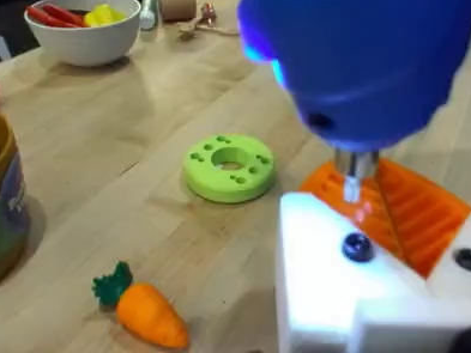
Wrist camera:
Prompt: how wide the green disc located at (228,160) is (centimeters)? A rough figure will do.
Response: Approximately 8 centimeters.

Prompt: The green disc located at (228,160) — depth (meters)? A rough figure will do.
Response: Looks like 0.44 meters.

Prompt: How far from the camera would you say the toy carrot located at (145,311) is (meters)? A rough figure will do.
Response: Depth: 0.28 meters.

